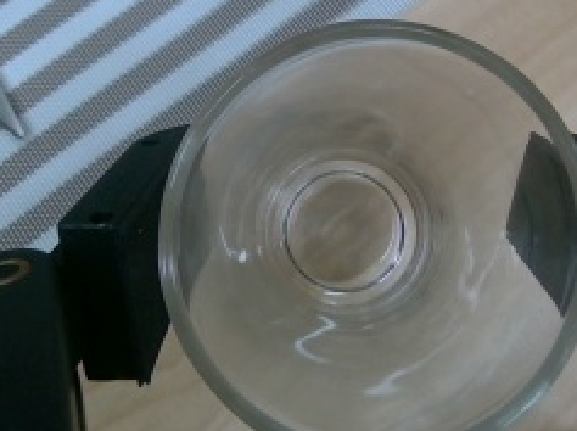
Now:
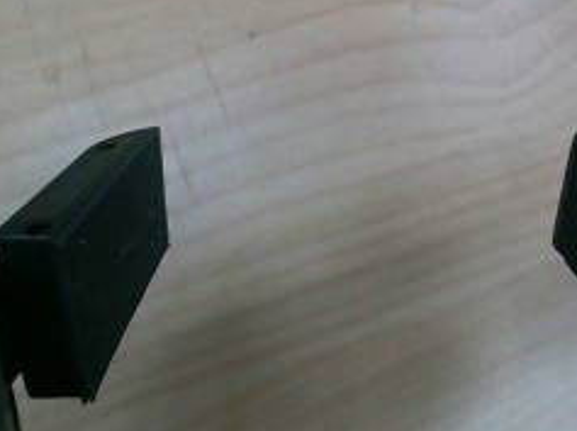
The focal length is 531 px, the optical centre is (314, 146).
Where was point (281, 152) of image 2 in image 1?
out of view
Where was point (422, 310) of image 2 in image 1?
out of view
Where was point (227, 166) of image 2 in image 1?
out of view
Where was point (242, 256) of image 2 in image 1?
out of view
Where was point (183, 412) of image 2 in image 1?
out of view
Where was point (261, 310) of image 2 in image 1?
out of view
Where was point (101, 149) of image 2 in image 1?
on the gripper
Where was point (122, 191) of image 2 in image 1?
on the gripper
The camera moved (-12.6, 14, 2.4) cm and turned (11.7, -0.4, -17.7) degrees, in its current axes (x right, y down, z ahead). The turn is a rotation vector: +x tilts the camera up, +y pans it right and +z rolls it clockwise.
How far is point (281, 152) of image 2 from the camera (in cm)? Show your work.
Match in image 1: out of view, so can't triangulate
Depth by eye ~ 13.7 cm
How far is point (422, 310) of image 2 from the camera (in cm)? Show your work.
Match in image 1: out of view, so can't triangulate
Depth by eye ~ 12.5 cm
